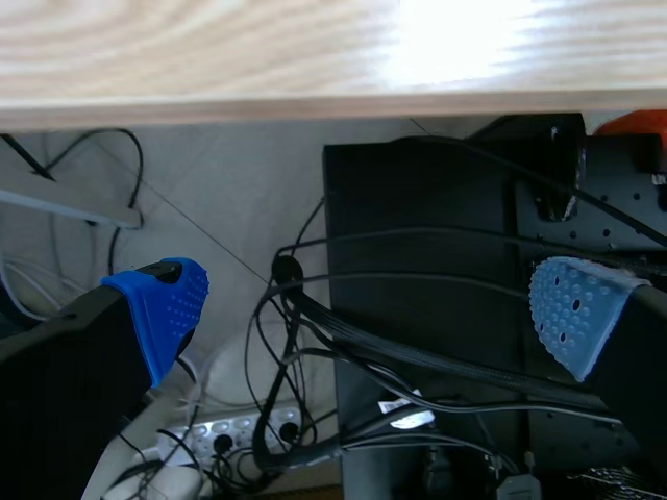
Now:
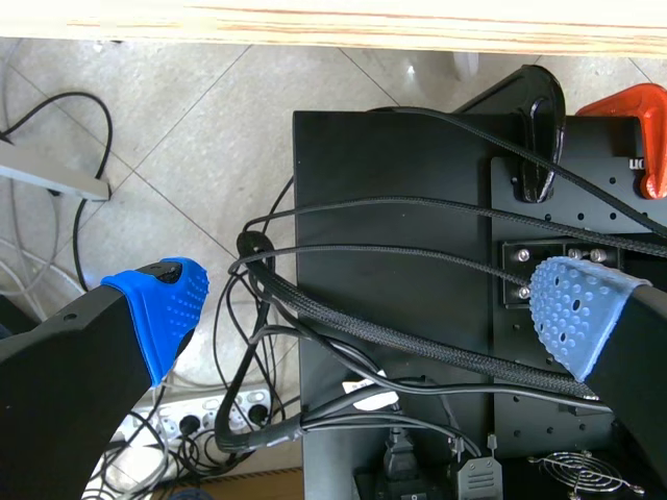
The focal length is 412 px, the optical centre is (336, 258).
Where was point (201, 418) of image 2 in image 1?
[234, 437]
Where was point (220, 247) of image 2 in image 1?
[247, 268]
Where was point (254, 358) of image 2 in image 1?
[285, 378]
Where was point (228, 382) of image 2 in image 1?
[260, 401]
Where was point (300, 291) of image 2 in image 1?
[335, 315]
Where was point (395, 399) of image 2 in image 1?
[431, 418]
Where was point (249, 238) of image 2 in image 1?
[283, 263]
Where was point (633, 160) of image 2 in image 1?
[655, 176]
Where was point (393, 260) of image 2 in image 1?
[423, 283]
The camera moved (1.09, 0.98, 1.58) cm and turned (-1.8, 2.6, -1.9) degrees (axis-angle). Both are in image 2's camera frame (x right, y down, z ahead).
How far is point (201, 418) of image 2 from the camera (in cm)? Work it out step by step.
Match in image 1: (234, 437)
Lens distortion: small
Corrected for the turn = (234, 437) rotated by (1.8, -2.6, 1.9) degrees = (210, 420)
Shift in x = 210 - 201 = 9 px, too small to triangulate
Depth ~ 75.7 cm
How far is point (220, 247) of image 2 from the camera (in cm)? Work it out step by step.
Match in image 1: (247, 268)
Lens distortion: small
Corrected for the turn = (247, 268) rotated by (1.8, -2.6, 1.9) degrees = (227, 252)
Shift in x = 227 - 220 = 7 px, too small to triangulate
Depth ~ 78.5 cm
